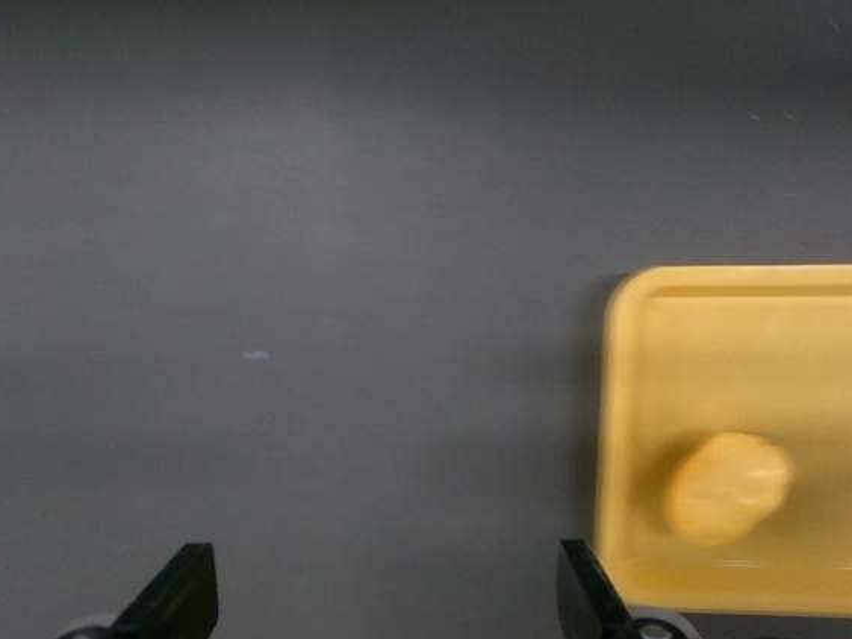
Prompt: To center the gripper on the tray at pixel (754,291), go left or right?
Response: Right for the tray at pixel (754,291).

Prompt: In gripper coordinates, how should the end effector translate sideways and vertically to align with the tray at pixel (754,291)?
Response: Move 24.4 cm right and 8.7 cm up.

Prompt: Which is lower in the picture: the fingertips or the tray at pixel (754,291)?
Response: In the picture, the fingertips appear lower than the tray at pixel (754,291).

